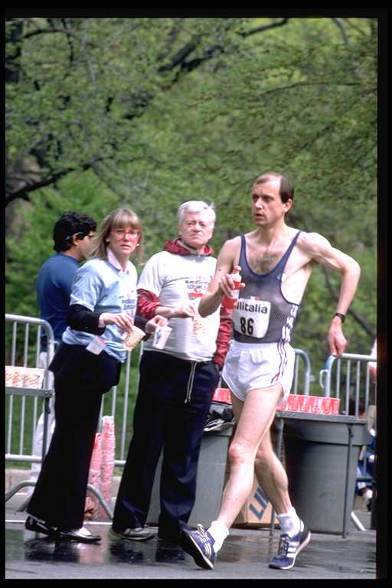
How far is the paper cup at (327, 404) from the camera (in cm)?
1975.0
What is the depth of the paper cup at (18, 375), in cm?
1843.7
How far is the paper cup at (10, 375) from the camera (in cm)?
1831.2
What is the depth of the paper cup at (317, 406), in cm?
1962.5
